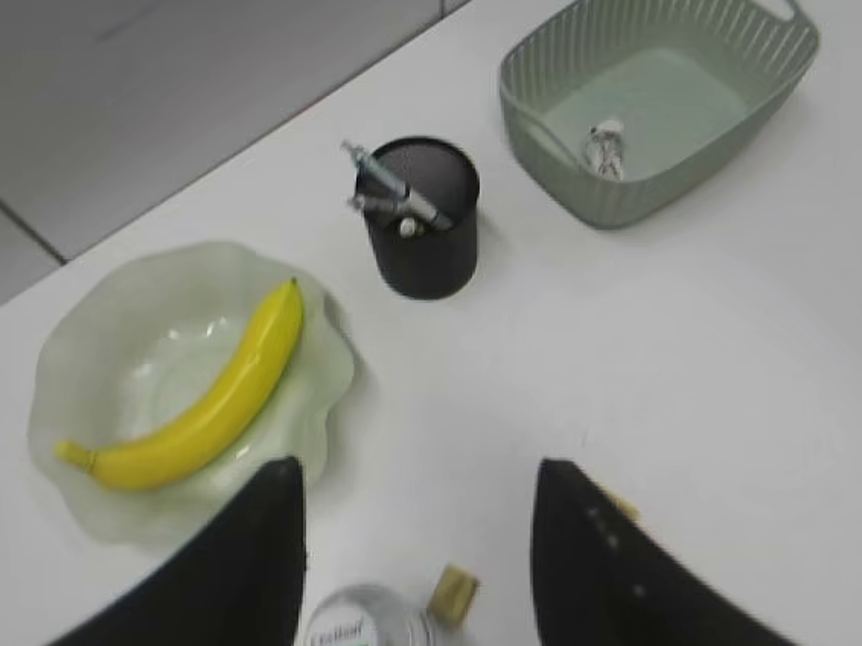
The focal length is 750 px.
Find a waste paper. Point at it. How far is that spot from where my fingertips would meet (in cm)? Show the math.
Where the fingertips would meet: pixel (420, 532), depth ≈ 12.0 cm
Waste paper: pixel (608, 143), depth ≈ 57.1 cm
Ahead = object depth - fingertip depth = 57.1 - 12.0 = 45.1 cm
Right of the fingertips ≈ 15.3 cm
Down from the fingertips ≈ -16.2 cm
Distance = sqrt(ahead^2 + right^2 + down^2) = sqrt(45.1^2 + 15.3^2 + (-16.2)^2) = 50.3 cm
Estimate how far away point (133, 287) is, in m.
0.52
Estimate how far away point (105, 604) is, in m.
0.49
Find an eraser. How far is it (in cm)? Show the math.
Position in the image: (450, 590)
Edge pixels: (440, 624), (465, 572)
Size in pixels = sqrt((465 - 440)^2 + (624 - 572)^2) = 58 px
Real size ≈ 3.5 cm
Distance from the camera = focal length * real size / size in pixels = 750 * 3.5 / 58 = 45.3 cm
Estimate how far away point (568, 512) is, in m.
0.10
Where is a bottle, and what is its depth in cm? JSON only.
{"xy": [351, 645], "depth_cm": 30.9}
